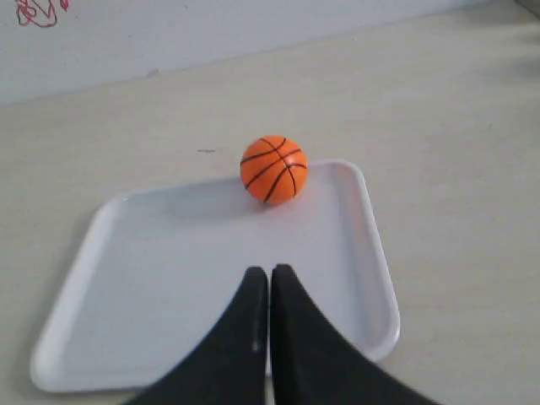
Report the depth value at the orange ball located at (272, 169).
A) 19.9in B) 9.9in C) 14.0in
C
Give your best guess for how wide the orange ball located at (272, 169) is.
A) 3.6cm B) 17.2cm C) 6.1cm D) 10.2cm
C
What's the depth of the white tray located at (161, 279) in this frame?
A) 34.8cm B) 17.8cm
A
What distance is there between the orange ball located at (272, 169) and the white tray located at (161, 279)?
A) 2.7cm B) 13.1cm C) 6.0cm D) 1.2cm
B
